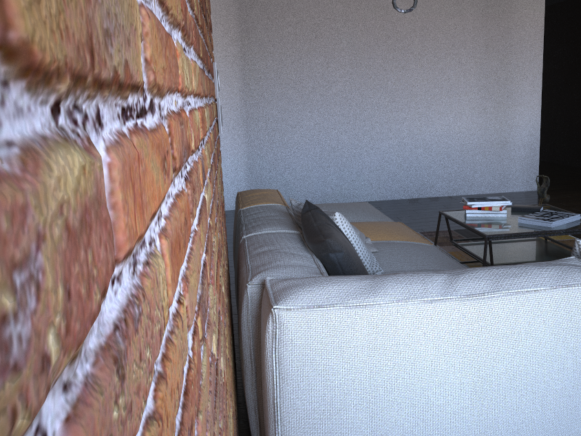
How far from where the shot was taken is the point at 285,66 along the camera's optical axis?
6583 mm

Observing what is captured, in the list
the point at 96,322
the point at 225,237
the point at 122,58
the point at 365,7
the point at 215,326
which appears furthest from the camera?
the point at 365,7

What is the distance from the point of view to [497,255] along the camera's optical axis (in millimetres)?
3692

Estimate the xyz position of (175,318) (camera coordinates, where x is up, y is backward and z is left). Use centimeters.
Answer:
(-7, -41, 8)

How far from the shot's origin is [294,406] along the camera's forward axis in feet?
5.48

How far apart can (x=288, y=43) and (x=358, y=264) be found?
4.73 metres

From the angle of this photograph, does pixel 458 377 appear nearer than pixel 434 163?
Yes

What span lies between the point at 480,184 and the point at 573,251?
5.16 meters

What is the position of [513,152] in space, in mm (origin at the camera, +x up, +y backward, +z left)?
(755, -7018, -2572)

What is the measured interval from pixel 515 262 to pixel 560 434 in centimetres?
189

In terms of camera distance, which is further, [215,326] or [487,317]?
[487,317]

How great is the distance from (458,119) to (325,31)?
70.4 inches

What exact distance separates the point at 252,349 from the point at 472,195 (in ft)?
18.3

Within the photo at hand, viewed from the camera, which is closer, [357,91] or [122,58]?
[122,58]

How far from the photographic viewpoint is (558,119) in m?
9.40

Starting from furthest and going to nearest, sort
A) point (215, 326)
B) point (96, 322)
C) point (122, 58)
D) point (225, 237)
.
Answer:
point (225, 237), point (215, 326), point (122, 58), point (96, 322)

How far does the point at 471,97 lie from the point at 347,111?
1.42m

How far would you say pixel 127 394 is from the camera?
0.71 feet

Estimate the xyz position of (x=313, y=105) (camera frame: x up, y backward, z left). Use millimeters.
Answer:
(1233, -6688, -252)

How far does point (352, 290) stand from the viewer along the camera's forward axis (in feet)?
5.61

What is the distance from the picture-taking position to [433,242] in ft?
16.0

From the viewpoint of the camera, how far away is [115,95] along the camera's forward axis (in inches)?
9.9

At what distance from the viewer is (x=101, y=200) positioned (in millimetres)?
196
